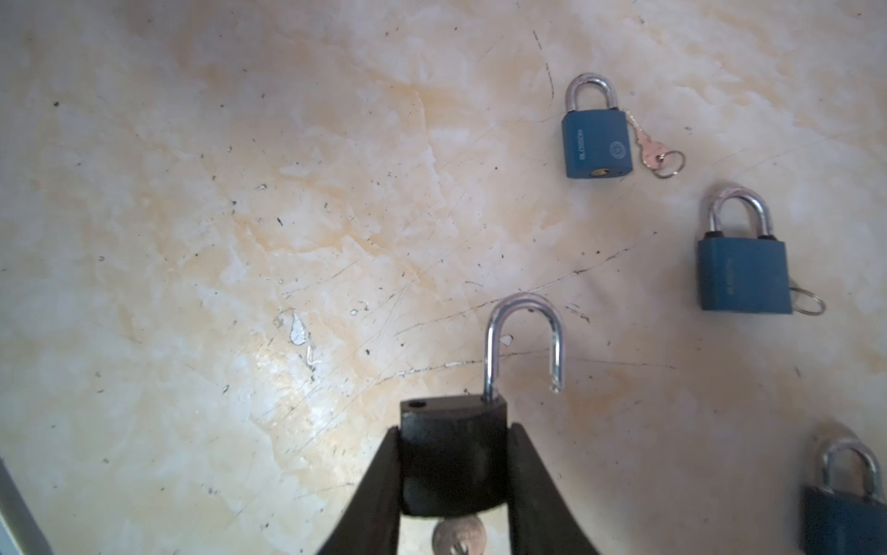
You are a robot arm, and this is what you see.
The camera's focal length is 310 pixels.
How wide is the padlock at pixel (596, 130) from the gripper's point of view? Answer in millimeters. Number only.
37
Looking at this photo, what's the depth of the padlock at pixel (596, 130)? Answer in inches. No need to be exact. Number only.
7
